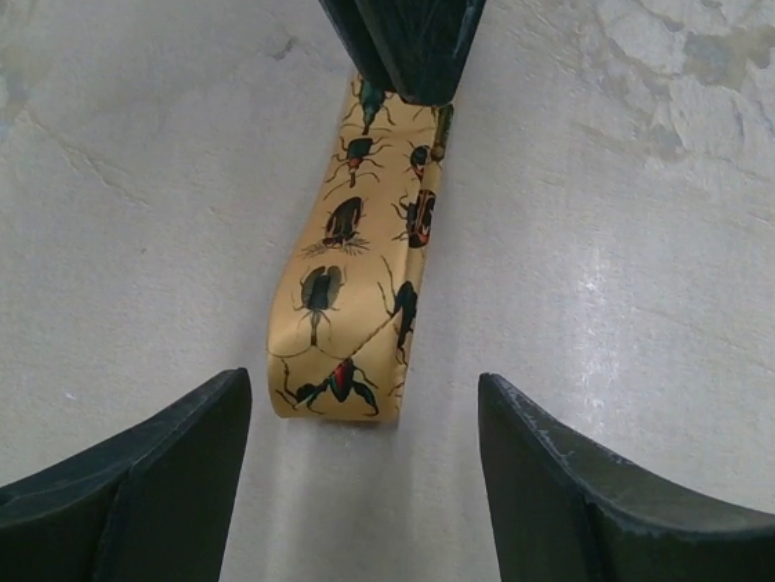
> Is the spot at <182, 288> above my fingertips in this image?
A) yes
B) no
A
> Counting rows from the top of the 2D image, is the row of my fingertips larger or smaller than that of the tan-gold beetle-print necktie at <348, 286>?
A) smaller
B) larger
B
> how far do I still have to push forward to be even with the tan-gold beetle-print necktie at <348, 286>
0.023 m
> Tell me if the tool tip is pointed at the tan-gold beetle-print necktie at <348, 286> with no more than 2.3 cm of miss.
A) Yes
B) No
A
